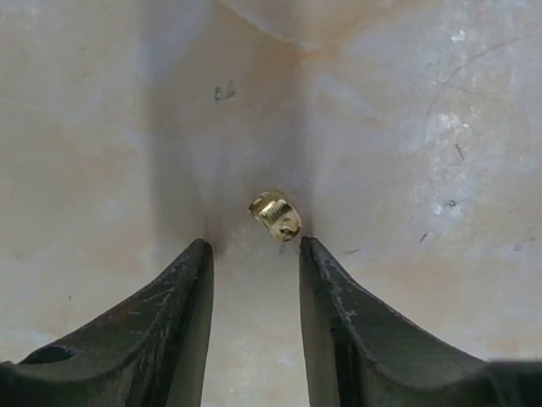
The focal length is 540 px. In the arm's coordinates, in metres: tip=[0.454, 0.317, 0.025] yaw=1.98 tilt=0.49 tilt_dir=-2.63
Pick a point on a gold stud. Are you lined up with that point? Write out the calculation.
Gold stud: pixel (271, 207)
Going straight down, the gripper lands at: (255, 245)
Offset right in the picture: about 0.004 m
Offset up in the picture: about 0.012 m
Picture right, in the arm's axes = (cos(yaw), sin(yaw)) = (cos(1.98), sin(1.98)) = (-0.398, 0.917)
Picture up, in the arm's axes = (-sin(yaw), cos(yaw)) = (-0.917, -0.398)
Move = offset right * picture right + offset up * picture up = 0.004 * (-0.398, 0.917) + 0.012 * (-0.917, -0.398) = (-0.013, -0.001) m
Goal = tip + move = (0.454, 0.317) + (-0.013, -0.001) = (0.441, 0.316) m
Length of the move = sqrt((-0.013)^2 + (-0.001)^2) = 0.013 m
Lined up (within 0.02 m)? 0.013 < 0.02, so yes
